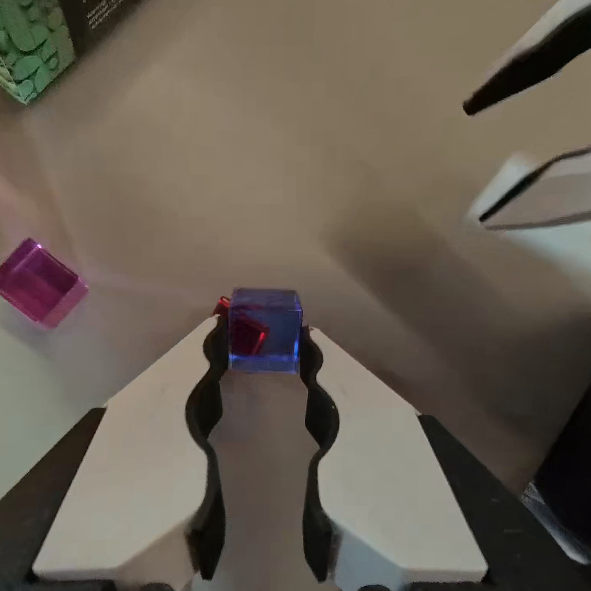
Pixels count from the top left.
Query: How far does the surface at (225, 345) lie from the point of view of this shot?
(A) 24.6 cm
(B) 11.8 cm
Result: B
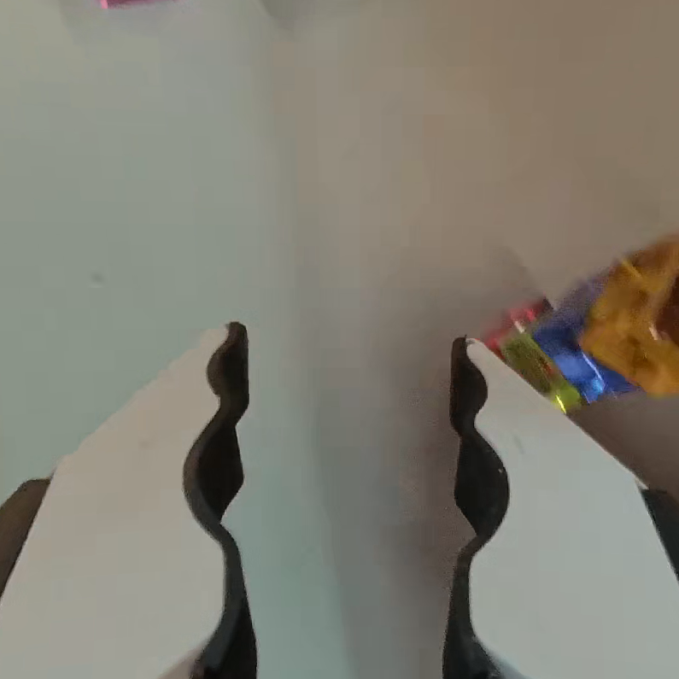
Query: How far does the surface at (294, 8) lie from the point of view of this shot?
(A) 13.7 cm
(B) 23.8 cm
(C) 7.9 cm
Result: B
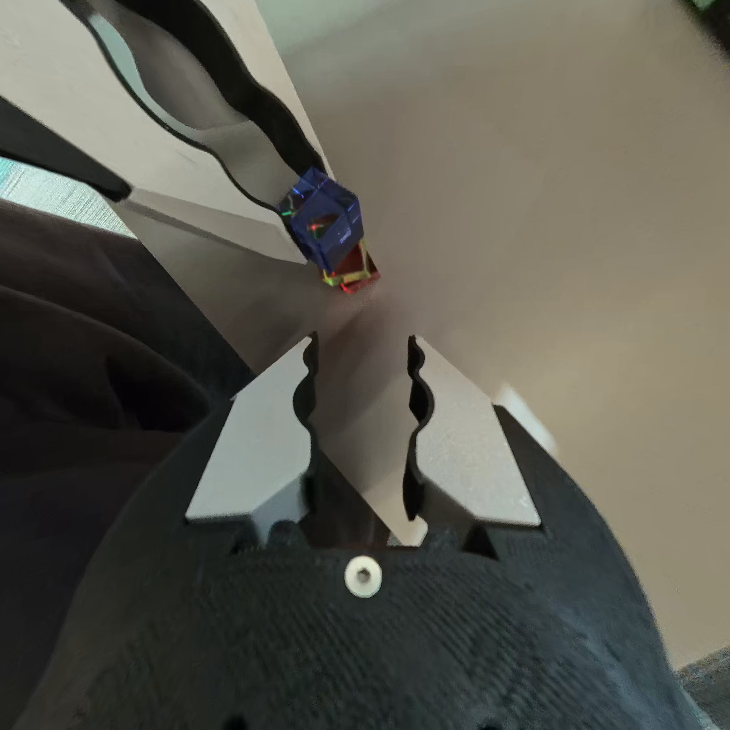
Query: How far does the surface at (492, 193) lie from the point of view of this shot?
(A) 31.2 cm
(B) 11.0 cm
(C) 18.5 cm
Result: C
